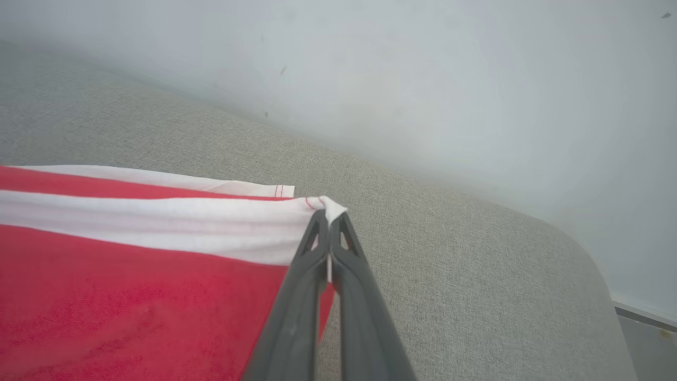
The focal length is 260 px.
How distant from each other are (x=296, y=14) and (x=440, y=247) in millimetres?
326

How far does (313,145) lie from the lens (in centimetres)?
30.0

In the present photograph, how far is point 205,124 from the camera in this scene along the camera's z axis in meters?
0.286

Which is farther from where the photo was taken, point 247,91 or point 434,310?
point 247,91

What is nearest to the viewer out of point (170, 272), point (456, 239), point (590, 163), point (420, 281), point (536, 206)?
point (170, 272)

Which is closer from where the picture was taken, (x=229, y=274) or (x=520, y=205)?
(x=229, y=274)

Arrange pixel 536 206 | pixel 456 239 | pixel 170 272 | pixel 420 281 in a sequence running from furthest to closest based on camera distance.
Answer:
pixel 536 206, pixel 456 239, pixel 420 281, pixel 170 272

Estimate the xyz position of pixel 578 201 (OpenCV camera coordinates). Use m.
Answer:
(0.387, -0.014, 0.406)

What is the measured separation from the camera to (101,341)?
15.5cm

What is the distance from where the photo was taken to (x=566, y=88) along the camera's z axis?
30.2cm

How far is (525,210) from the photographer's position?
0.446 meters

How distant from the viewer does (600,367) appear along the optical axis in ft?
0.700

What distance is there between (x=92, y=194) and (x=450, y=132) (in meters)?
0.418

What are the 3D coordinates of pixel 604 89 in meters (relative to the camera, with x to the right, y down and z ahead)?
(0.314, -0.144, 0.290)

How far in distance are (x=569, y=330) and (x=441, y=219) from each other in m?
0.150

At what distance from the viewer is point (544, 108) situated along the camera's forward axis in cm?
32.4

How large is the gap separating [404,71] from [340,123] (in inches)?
4.90

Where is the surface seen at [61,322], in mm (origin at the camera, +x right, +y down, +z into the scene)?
(-181, 73, 157)

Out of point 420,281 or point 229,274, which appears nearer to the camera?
point 229,274

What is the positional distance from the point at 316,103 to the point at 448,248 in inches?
11.57

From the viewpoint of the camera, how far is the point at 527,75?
304 millimetres

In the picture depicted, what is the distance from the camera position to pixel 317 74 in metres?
0.371

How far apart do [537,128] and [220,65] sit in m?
0.471
